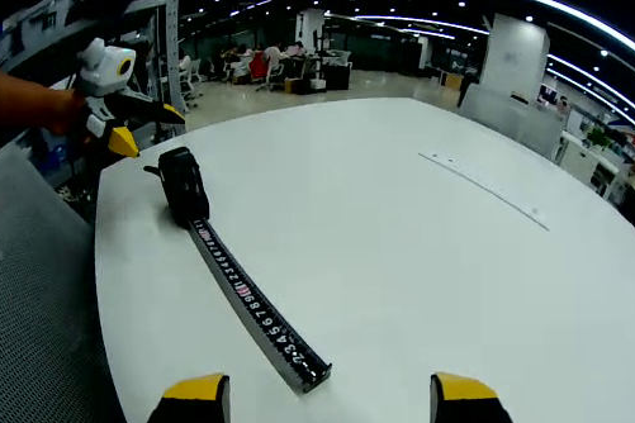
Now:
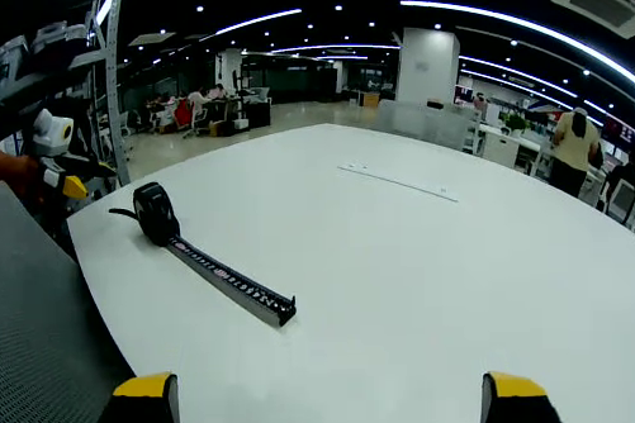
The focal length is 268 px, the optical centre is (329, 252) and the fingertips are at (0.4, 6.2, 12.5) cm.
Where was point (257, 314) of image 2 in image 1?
[280, 364]
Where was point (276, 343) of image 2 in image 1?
[296, 413]
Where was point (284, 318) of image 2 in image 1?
[314, 380]
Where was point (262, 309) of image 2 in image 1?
[288, 362]
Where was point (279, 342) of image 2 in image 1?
[300, 411]
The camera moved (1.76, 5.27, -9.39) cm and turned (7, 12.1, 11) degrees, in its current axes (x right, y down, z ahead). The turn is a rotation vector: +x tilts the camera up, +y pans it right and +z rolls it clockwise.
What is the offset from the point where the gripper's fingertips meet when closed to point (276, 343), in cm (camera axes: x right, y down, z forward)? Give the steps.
Same point in image 1: (296, 413)
Lens distortion: too large to triangulate
Depth by eye ≈ 23.3 cm
Right of the camera ≈ -4.9 cm
Down from the camera ≈ 8.4 cm
From the fingertips = (right, down, depth) - fingertips = (-4.9, 8.4, 23.3) - (0.4, 6.2, 12.5) = (-5.3, 2.2, 10.8) cm
Between the fingers? no
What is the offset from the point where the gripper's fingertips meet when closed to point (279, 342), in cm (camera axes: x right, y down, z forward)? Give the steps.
Same point in image 1: (300, 411)
Lens distortion: too large to triangulate
Depth by eye ≈ 23.5 cm
Right of the camera ≈ -4.7 cm
Down from the camera ≈ 8.3 cm
From the fingertips = (right, down, depth) - fingertips = (-4.7, 8.3, 23.5) - (0.4, 6.2, 12.5) = (-5.1, 2.1, 11.0) cm
Between the fingers? no
